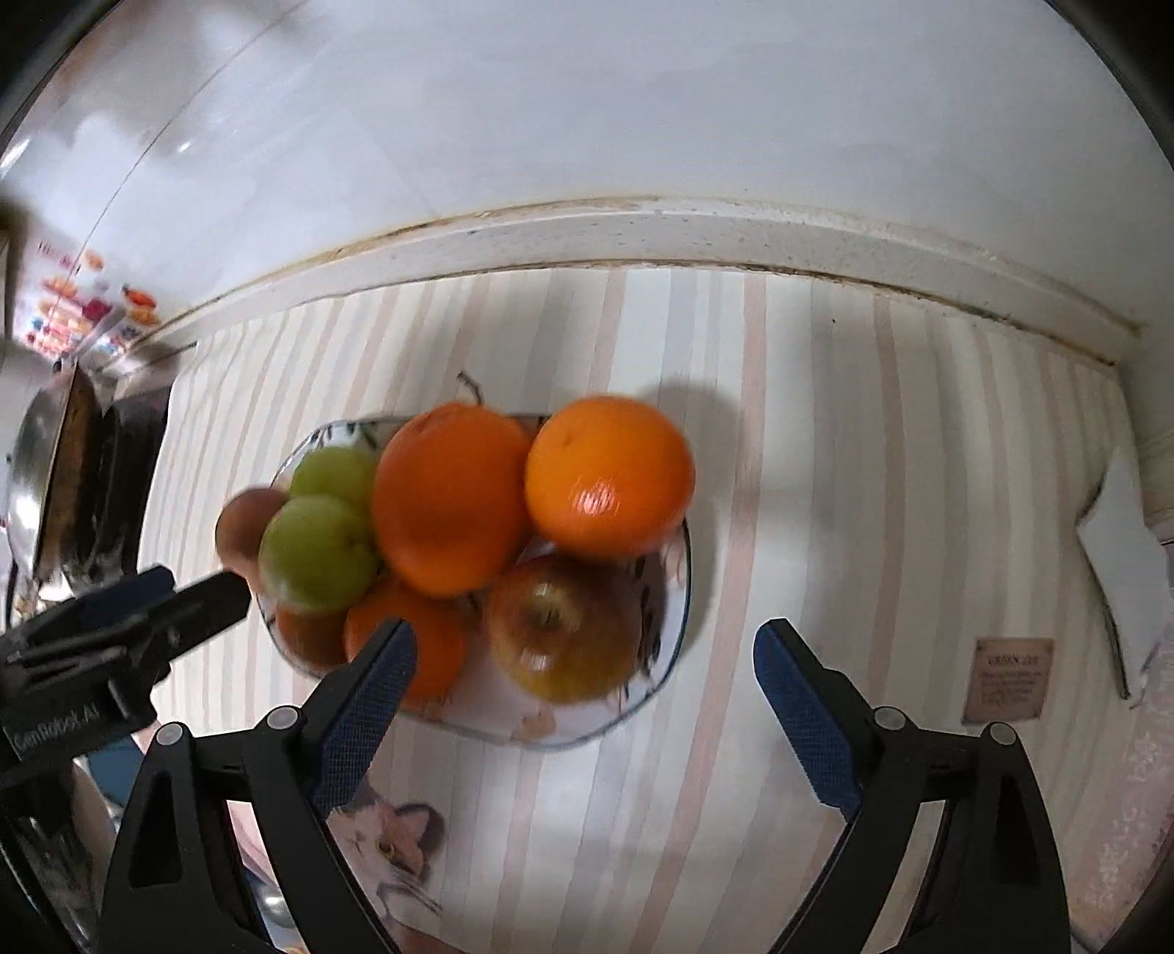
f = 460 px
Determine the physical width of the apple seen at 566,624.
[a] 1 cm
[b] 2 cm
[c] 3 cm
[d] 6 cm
[d]
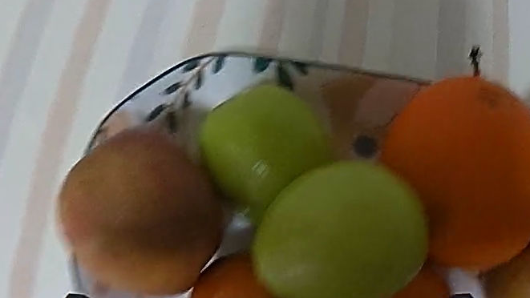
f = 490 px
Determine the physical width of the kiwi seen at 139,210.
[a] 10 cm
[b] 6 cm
[b]
